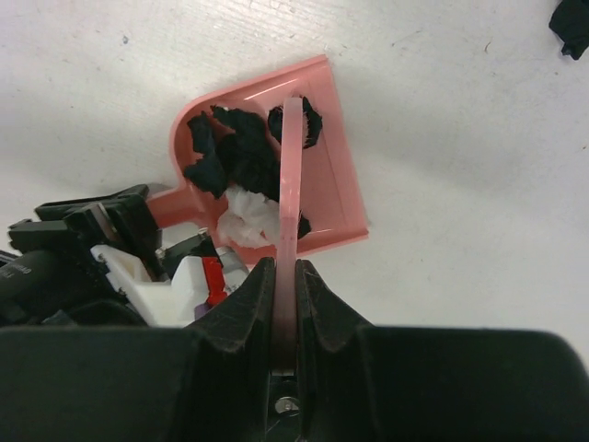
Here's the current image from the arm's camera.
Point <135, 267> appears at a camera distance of 15.9cm.
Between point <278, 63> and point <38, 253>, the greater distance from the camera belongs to point <278, 63>.
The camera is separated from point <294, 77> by 26.2cm.
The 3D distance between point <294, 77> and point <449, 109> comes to 11.7cm.
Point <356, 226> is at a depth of 30.9cm.
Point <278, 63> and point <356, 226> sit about 14.4cm from each other.
